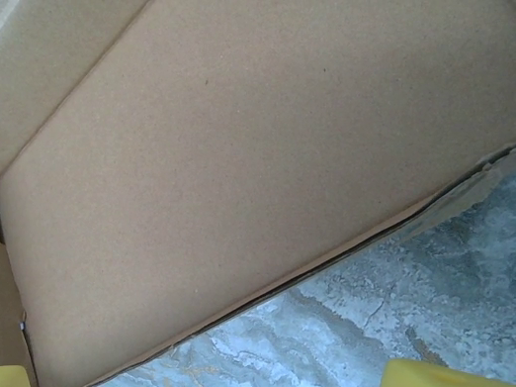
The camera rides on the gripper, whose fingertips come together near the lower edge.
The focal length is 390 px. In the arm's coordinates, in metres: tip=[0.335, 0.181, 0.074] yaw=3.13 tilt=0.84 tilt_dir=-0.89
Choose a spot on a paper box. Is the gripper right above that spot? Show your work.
Paper box: pixel (210, 165)
Where the gripper would land: (298, 352)
Offset right in the image ~ -0.034 m
Offset up in the image ~ 0.078 m
Image right, in the arm's axes = (cos(yaw), sin(yaw)) = (cos(3.13), sin(3.13)) = (-1.000, 0.012)
Image up, in the arm's axes = (-sin(yaw), cos(yaw)) = (-0.012, -1.000)
Move = offset right * image right + offset up * image up = -0.034 * (-1.000, 0.012) + 0.078 * (-0.012, -1.000) = (0.033, -0.078) m
New position = tip + move = (0.335, 0.181) + (0.033, -0.078) = (0.368, 0.103) m
Length of the move = sqrt(0.033**2 + (-0.078)**2) = 0.085 m
Lined up (within 0.02 m)? 0.085 >= 0.02, so no
